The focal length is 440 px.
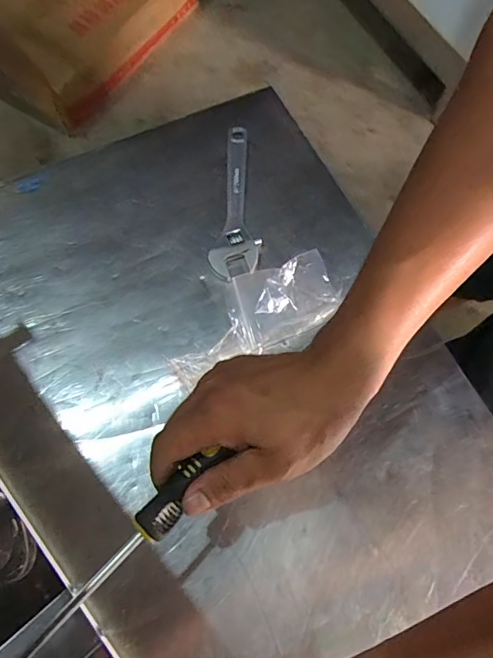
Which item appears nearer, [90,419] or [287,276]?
[90,419]

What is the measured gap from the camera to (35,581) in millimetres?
481

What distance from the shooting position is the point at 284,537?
37.9 cm

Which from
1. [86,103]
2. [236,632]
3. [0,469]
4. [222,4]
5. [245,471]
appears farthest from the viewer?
[222,4]

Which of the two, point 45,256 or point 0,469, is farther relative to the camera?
point 45,256

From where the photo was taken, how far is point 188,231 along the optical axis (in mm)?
482

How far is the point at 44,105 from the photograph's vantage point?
4.200 feet

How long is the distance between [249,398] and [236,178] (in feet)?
1.065

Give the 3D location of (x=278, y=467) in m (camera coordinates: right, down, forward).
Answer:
(0.018, 0.079, 0.251)

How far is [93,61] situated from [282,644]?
1509 mm

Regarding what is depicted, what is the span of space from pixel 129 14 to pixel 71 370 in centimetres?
137.0

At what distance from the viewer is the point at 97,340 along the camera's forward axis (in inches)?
17.03

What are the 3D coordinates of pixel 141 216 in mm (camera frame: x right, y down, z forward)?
(-114, -122, 487)

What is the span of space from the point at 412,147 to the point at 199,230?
4.246 ft

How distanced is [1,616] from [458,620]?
1.484 feet

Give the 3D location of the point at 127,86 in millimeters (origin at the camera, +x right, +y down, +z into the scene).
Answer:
(-389, -793, 1479)

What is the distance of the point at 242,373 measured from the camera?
0.865 ft

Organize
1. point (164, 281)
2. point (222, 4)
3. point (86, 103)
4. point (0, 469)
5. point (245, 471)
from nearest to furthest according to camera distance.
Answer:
point (245, 471)
point (0, 469)
point (164, 281)
point (86, 103)
point (222, 4)

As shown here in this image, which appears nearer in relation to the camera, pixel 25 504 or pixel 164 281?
pixel 25 504

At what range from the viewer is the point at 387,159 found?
150.8 cm

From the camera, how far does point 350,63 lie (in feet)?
5.026

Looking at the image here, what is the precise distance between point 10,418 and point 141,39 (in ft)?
4.814

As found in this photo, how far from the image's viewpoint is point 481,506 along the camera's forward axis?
39.6cm
